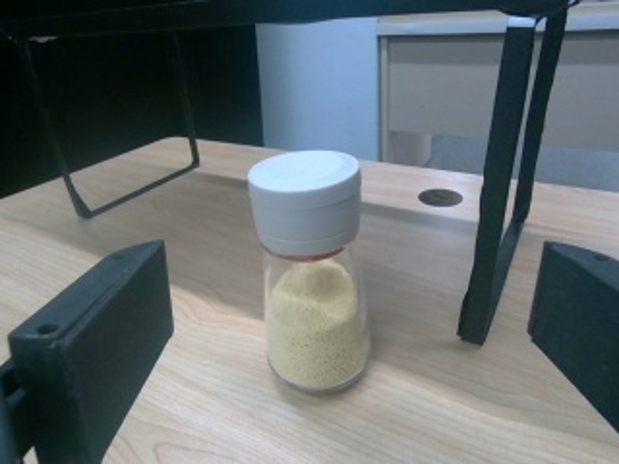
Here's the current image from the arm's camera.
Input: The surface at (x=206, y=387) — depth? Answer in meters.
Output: 0.307 m
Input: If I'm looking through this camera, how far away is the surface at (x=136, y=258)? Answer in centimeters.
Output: 8.0 cm
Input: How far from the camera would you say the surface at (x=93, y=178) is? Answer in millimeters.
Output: 758 mm
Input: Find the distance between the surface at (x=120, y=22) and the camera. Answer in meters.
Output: 0.383 m
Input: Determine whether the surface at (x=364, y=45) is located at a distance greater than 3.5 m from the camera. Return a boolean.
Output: False
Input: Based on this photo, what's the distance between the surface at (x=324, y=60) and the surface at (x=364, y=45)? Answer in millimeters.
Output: 198 mm
